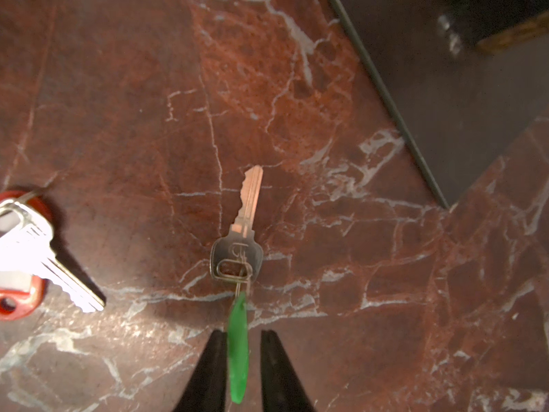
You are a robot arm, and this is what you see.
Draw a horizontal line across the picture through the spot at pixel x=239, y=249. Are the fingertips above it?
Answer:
no
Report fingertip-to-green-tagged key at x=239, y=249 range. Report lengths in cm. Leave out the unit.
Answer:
3.6
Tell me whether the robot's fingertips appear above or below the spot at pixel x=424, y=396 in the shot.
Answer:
above
